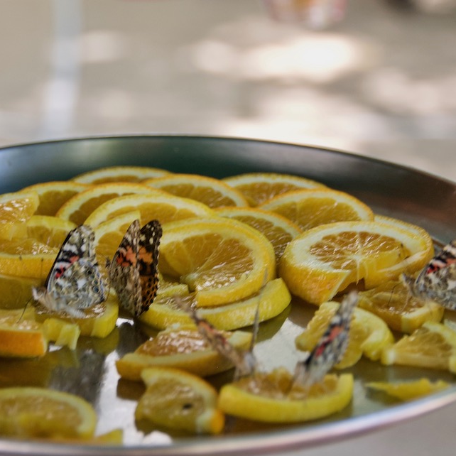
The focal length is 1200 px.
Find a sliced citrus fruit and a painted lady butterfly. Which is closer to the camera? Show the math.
Sliced citrus fruit: pixel (13, 414), depth ≈ 42.0 cm
Painted lady butterfly: pixel (136, 266), depth ≈ 48.0 cm
Depths: 42.0 < 48.0
Answer: sliced citrus fruit
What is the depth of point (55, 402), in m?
0.426
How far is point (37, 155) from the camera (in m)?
0.625
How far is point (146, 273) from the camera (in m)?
0.485
